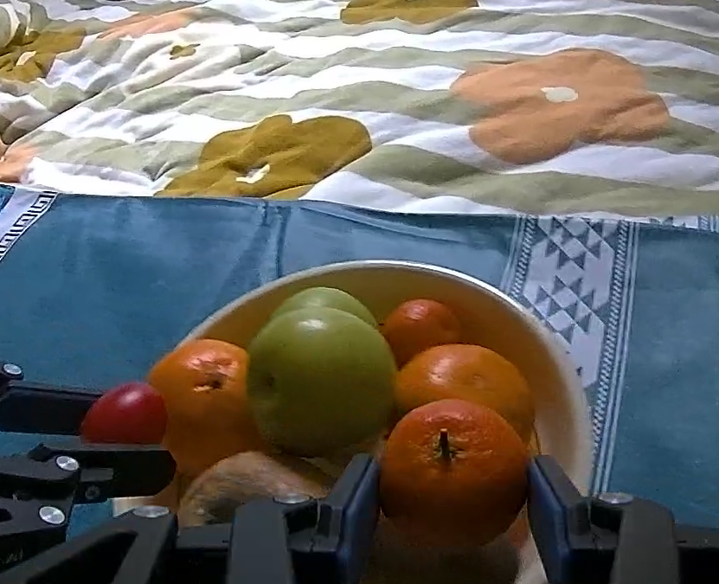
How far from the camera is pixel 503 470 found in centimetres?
12.6

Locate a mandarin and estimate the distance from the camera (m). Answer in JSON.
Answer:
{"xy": [455, 472], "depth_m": 0.125}

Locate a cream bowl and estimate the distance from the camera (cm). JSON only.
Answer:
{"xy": [561, 381], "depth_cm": 25.1}

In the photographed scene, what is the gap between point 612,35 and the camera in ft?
2.920

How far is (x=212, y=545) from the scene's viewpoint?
91 mm

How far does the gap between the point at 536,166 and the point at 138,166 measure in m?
0.589

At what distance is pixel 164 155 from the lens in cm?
93.4

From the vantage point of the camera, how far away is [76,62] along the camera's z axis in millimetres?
1215

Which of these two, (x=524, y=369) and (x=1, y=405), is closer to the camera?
(x=1, y=405)

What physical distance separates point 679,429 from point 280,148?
69.1cm

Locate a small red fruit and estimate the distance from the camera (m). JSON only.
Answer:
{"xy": [125, 412], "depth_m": 0.214}

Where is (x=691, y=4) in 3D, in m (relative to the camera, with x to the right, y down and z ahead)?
(0.552, -0.505, 0.925)

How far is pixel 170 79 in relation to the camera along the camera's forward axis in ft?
3.607

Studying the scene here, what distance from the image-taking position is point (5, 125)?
3.698ft

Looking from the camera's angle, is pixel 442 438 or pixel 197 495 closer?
pixel 442 438

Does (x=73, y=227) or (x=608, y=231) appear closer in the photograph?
(x=608, y=231)

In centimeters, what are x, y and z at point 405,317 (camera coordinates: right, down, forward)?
(2.1, 1.1, 29.2)

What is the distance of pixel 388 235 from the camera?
0.390 m

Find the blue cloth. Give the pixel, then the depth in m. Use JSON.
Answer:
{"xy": [683, 356], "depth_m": 0.276}

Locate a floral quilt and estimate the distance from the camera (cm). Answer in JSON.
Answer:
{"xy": [526, 98], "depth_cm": 80.8}

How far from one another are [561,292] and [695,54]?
71.9 centimetres
